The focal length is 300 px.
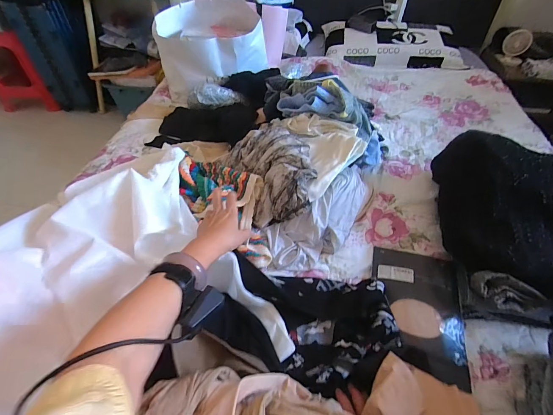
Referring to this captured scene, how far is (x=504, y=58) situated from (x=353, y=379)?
5.827 ft

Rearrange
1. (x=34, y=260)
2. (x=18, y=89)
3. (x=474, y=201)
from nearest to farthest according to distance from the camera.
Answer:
(x=34, y=260), (x=474, y=201), (x=18, y=89)

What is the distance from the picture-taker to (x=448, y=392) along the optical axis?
0.467 metres

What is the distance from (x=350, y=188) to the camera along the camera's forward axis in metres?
0.712

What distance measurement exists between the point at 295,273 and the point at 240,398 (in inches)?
11.37

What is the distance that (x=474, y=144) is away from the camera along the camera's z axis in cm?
67.8

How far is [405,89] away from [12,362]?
1.371 m

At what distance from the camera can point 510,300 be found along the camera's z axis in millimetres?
533

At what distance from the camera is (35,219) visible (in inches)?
21.32

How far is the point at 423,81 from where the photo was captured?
1228mm

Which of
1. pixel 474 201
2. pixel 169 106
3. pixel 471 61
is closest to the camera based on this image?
pixel 474 201

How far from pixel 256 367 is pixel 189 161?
0.513 m

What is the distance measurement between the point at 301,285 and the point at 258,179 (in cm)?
25.3

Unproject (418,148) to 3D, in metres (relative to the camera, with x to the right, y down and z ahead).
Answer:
(0.455, -0.191, 0.961)

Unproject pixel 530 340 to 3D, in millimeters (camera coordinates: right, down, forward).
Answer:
(470, 245, 553)

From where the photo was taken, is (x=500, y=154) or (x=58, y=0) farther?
(x=58, y=0)

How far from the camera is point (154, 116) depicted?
1030mm

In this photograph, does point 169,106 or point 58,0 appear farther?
point 58,0

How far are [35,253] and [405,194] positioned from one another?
802mm

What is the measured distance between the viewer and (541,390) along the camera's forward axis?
47.9 centimetres

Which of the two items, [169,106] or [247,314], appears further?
[169,106]

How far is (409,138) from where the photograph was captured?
3.292 ft

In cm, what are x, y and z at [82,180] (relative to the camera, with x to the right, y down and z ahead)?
(-50.5, -7.0, 78.1)
